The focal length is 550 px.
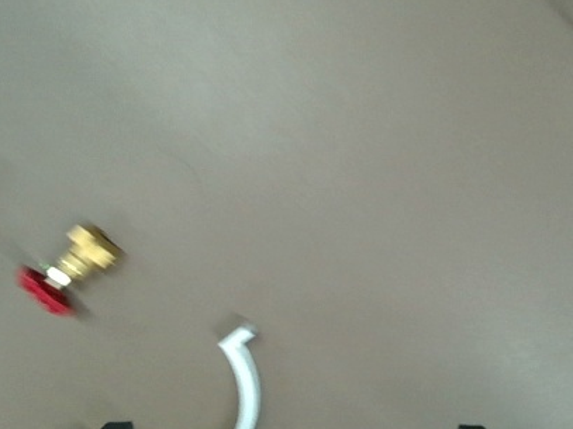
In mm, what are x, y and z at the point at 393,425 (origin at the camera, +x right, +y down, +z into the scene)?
(96, 190, 473)

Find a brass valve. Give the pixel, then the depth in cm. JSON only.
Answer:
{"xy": [72, 265], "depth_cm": 46.7}

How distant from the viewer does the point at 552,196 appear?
0.461m

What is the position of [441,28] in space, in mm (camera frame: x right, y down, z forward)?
(133, -159, 467)

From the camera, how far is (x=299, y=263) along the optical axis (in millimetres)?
479

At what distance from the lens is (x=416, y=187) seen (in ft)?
1.542

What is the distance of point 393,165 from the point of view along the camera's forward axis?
47.2cm

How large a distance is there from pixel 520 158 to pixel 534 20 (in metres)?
0.118

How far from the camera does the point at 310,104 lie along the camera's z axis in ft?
1.564

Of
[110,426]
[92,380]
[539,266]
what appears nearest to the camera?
[110,426]

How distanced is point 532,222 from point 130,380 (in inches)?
15.11

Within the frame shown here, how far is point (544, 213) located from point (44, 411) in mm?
480

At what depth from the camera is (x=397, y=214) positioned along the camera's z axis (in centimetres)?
47.2

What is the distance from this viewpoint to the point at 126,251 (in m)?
0.491

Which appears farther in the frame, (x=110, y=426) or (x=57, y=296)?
(x=57, y=296)

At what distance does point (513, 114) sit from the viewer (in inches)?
18.22

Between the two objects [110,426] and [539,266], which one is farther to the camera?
[539,266]

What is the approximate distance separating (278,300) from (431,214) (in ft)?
0.506
